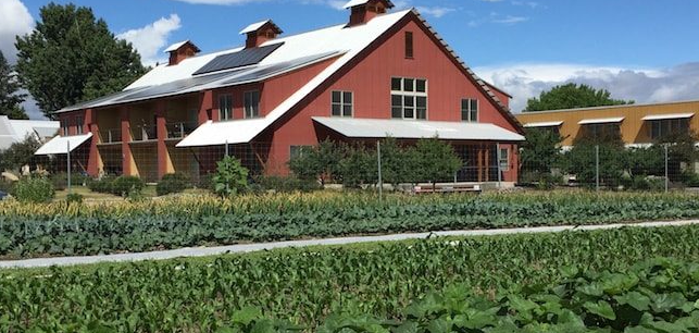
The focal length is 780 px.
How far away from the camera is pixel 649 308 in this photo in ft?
19.6

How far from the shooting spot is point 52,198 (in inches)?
838

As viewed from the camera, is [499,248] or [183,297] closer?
[183,297]

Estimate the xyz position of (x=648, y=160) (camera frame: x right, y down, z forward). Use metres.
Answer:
(14.35, -0.29, 37.55)

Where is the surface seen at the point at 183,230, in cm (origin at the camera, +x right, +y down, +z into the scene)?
(-314, 120, 1475)

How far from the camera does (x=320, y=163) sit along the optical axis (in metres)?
28.9

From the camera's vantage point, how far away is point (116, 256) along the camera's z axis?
13.3 metres

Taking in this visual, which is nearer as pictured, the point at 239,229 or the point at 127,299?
the point at 127,299

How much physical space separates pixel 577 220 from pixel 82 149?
4319 cm

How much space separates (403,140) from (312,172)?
10322mm

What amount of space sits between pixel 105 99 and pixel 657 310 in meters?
53.0

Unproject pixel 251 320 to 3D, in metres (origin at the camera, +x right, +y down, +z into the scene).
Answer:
(-0.62, 0.98, 4.99)

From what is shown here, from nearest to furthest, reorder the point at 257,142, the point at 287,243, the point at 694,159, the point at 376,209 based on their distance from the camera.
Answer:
the point at 287,243 → the point at 376,209 → the point at 257,142 → the point at 694,159

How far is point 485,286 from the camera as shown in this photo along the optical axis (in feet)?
28.6

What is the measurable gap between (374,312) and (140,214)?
30.6 feet

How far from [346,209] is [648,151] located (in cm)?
2596

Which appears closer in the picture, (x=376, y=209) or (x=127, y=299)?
(x=127, y=299)

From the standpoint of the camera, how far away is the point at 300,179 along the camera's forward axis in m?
27.7

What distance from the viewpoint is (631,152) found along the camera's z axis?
3758 centimetres

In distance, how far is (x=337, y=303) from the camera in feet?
23.5

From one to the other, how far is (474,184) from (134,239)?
23.5 metres

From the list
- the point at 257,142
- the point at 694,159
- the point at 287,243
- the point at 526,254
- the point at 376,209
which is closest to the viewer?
the point at 526,254

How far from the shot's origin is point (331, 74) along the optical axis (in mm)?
38302
